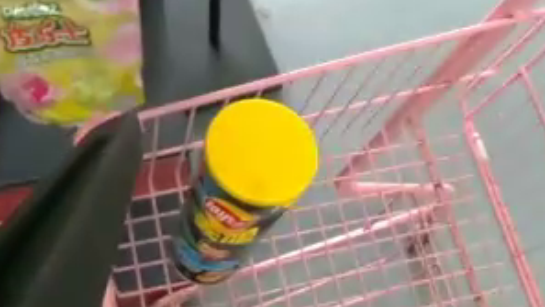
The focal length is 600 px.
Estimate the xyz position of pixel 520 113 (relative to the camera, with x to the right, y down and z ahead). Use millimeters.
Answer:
(565, -91, 1327)

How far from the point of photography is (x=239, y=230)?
1.271ft

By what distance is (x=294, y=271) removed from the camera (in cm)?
105.9

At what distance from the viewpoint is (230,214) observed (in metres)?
0.369

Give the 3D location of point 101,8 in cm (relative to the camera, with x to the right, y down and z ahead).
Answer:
(-14.4, -12.3, 52.9)

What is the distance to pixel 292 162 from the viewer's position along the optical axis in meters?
0.355

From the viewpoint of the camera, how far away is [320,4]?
142.9 cm

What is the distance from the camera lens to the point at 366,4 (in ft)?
4.718

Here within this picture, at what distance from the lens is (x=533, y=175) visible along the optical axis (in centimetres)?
128.6

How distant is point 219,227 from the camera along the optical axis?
39.2 centimetres

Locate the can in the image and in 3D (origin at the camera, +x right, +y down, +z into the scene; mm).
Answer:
(244,192), at (-15, 22, 342)

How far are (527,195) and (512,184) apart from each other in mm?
41

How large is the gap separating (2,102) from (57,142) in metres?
0.073
